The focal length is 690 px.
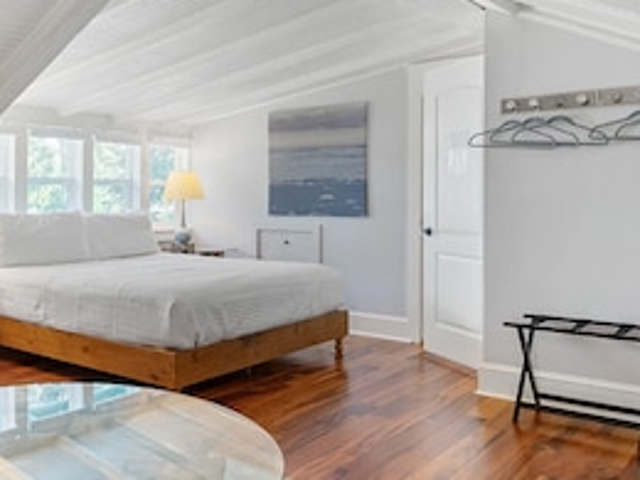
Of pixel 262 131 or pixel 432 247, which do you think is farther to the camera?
pixel 262 131

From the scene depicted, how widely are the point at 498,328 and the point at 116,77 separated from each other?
3.21 metres

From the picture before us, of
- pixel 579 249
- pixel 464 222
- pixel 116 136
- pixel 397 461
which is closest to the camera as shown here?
pixel 397 461

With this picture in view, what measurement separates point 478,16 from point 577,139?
43.0 inches

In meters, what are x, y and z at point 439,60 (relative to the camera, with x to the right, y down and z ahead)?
(0.87, -1.42, 5.87)

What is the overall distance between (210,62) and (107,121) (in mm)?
1662

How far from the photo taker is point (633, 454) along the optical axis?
3.77 m

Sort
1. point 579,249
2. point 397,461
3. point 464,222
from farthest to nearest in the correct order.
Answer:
point 464,222 > point 579,249 > point 397,461

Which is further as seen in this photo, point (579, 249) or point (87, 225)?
point (87, 225)

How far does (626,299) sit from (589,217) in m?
0.46

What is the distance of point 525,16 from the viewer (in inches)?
173

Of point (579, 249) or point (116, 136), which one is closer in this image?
point (579, 249)

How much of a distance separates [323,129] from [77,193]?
7.72 feet

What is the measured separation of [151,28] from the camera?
14.0ft

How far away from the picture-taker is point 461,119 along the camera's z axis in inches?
209

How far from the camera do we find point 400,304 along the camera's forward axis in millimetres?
6237

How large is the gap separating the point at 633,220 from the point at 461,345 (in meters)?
1.56

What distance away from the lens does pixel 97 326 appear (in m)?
4.07

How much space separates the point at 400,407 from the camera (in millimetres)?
4243

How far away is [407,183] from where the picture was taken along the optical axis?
6.12m

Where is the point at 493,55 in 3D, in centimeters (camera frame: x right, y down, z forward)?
(97, -111, 453)

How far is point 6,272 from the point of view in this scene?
4675 millimetres

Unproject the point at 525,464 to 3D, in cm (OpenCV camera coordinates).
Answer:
(86, 100, 350)
